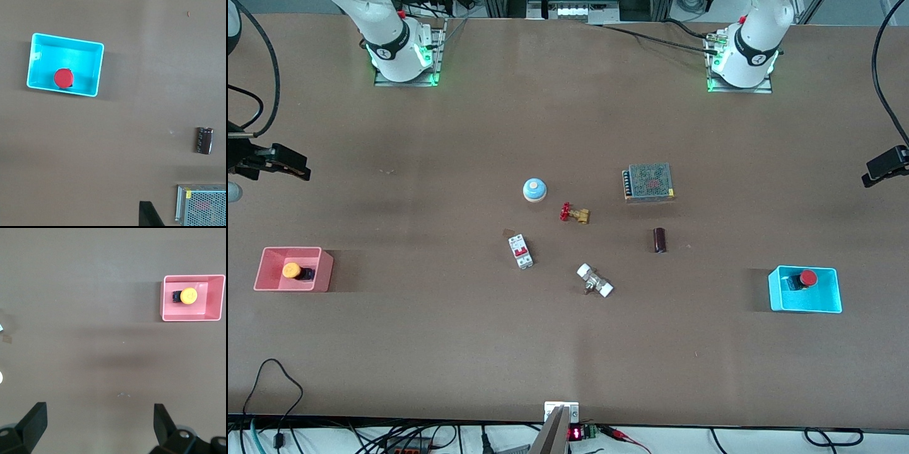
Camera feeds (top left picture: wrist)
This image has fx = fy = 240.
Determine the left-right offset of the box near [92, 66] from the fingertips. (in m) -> 0.026 right
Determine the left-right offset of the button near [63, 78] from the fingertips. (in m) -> 0.032 left
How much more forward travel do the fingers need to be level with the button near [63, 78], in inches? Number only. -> 12.4
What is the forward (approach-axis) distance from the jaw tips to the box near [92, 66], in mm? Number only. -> 395
